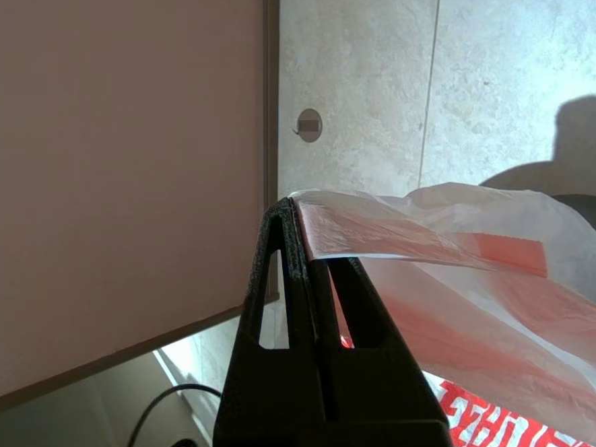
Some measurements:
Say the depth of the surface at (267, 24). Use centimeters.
About 79.7 centimeters.
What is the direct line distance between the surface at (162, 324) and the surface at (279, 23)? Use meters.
About 0.591 meters.
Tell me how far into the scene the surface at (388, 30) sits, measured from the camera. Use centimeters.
About 65.6 centimeters.
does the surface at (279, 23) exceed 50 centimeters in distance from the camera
Yes.
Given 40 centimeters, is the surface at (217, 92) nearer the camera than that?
No.
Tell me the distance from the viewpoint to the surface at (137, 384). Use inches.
About 55.2 inches.
